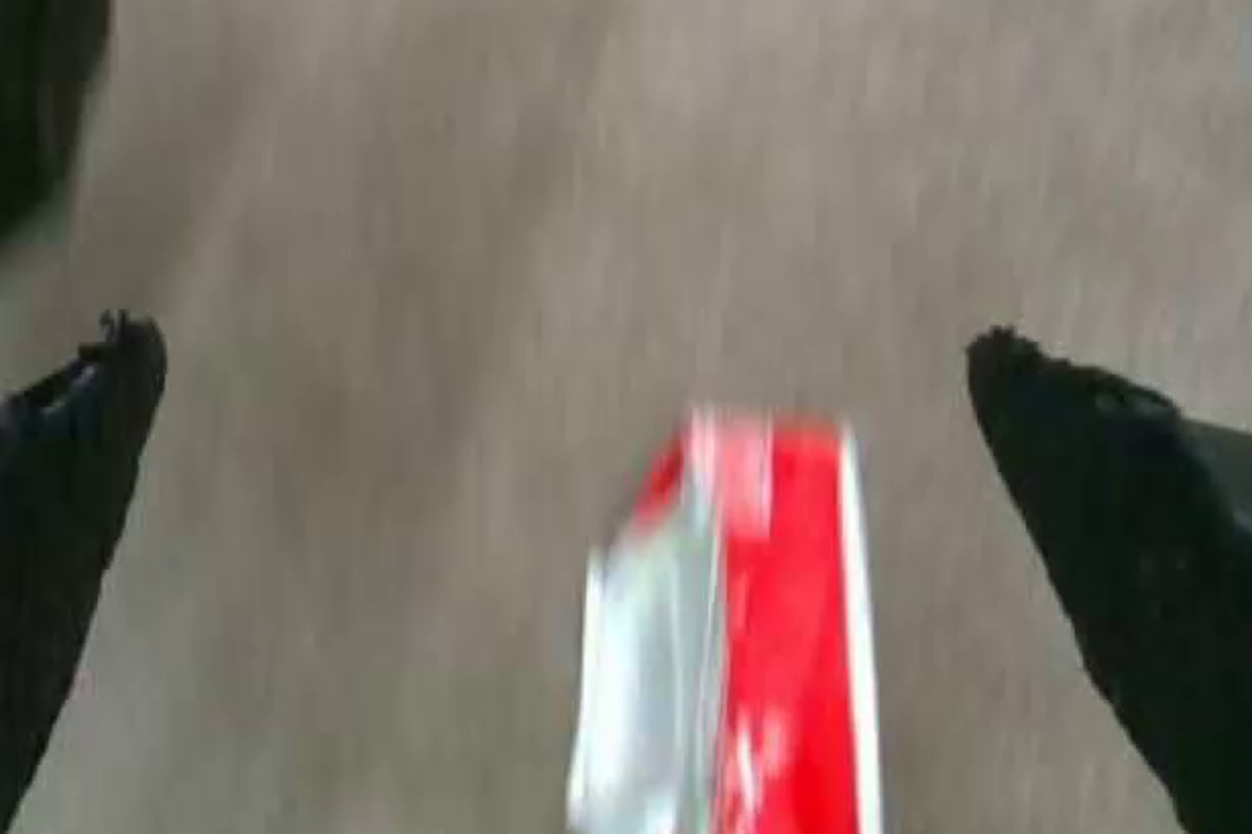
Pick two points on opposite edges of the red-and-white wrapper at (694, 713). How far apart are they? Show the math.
Actual span ~ 9.7 cm
Endpoints: (579, 721), (875, 701)
Apparent span = sqrt((875 - 579)**2 + (721 - 701)**2) = 297 px
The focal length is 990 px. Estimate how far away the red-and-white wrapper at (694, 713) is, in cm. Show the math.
Distance = focal length * actual span / apparent span = 990 * 9.7 / 297 = 32.3 cm
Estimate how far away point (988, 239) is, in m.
0.394
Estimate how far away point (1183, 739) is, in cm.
9.0
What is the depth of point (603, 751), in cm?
32.6
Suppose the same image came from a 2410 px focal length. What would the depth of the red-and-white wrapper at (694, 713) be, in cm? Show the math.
Distance = focal length * actual span / apparent span = 2410 * 9.7 / 297 = 78.7 cm
